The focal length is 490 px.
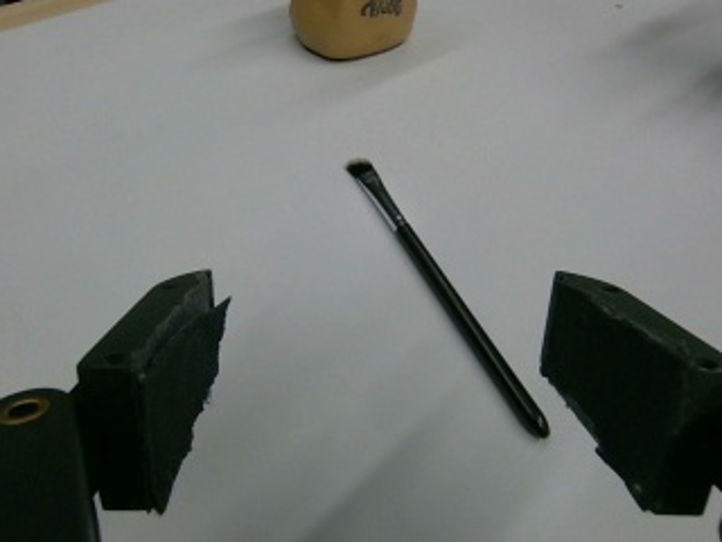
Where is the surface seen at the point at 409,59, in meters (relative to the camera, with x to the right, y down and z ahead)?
(0.032, -0.142, 0.331)

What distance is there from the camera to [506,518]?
155mm

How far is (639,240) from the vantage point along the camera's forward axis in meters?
0.238

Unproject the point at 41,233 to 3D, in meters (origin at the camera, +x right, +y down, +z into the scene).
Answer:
(-0.145, -0.017, 0.215)

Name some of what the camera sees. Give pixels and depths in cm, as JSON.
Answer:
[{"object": "thin black makeup brush", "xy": [445, 296], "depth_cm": 20.5}, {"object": "tan cup", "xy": [350, 25], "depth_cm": 30.2}]

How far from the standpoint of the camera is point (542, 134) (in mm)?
287

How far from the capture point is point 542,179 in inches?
10.27

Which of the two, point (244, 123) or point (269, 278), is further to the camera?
point (244, 123)

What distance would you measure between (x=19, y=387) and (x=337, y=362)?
0.377 feet

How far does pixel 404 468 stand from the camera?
162 mm

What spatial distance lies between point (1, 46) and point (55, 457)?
0.369m

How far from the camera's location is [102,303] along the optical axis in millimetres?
194

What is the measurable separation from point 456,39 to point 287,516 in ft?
1.079

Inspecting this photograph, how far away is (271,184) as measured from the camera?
9.63 inches

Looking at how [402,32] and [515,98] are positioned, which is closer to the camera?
[515,98]

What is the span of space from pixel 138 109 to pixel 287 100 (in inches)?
3.40

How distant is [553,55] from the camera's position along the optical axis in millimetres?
347

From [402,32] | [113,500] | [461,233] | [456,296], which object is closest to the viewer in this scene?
[113,500]
